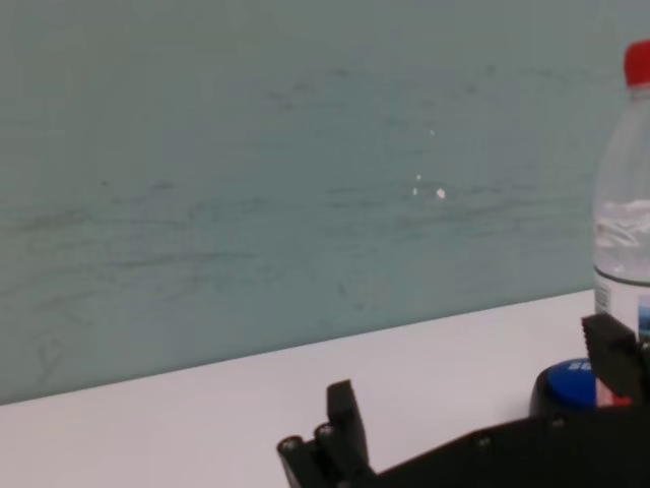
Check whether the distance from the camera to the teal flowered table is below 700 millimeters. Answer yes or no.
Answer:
Not visible.
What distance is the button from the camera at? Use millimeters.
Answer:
363 millimeters.
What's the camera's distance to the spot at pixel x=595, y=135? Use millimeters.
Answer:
610 millimeters.
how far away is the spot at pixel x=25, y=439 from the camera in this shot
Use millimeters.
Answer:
446 millimeters.
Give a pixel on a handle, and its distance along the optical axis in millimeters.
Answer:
Not visible.
